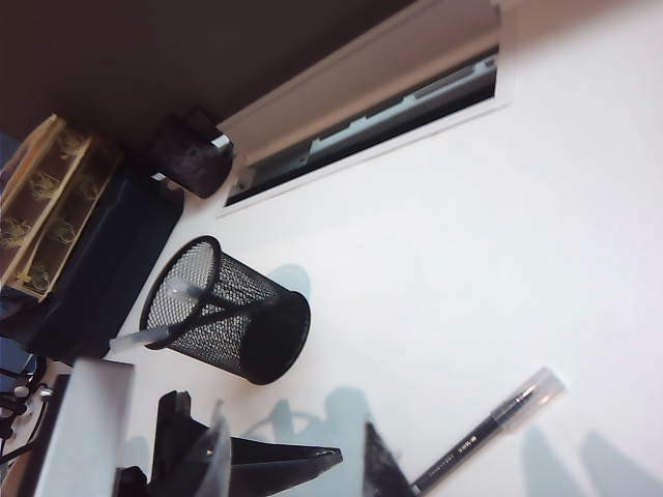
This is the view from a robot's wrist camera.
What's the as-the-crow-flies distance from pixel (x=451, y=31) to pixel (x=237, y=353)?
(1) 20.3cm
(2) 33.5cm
(2) 33.5cm

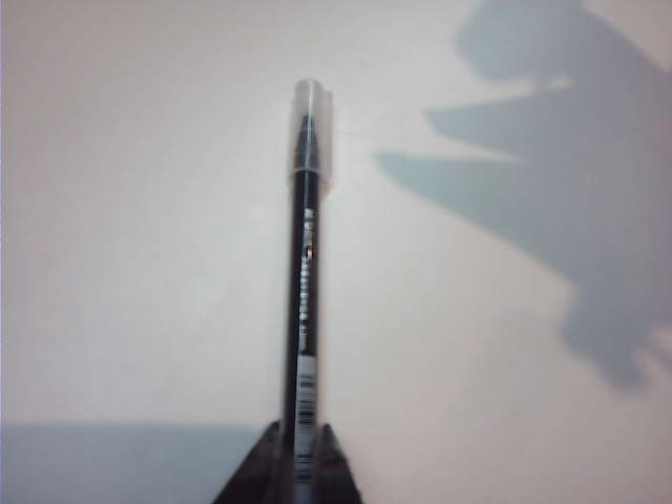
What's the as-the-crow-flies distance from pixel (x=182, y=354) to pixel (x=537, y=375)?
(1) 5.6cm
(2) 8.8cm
(2) 8.8cm

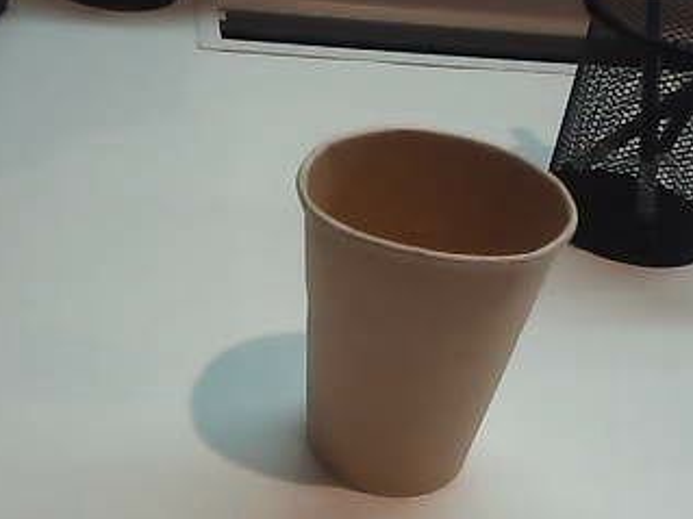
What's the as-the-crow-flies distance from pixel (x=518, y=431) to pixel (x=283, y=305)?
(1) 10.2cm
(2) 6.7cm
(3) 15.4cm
(1) 10.2cm

